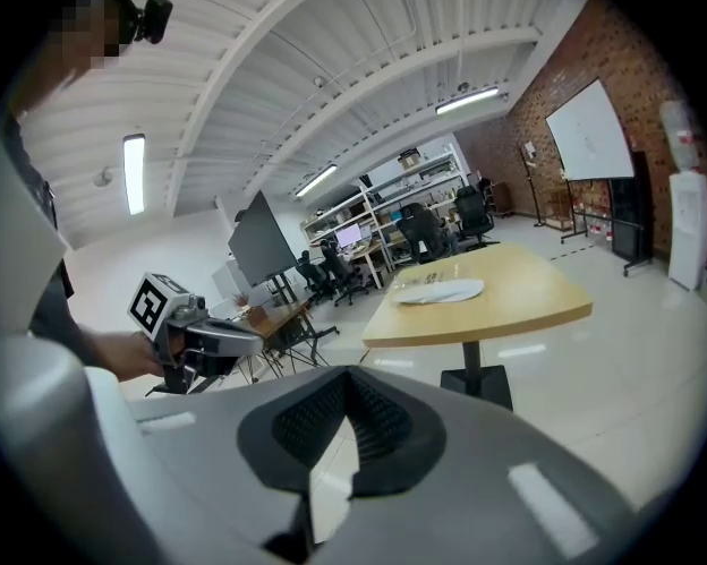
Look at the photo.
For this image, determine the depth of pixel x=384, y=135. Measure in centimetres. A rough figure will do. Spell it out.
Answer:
Two hundred eighty centimetres.
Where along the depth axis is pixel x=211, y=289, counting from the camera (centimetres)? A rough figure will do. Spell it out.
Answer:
Two hundred twenty-eight centimetres.
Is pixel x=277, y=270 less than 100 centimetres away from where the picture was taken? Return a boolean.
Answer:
False
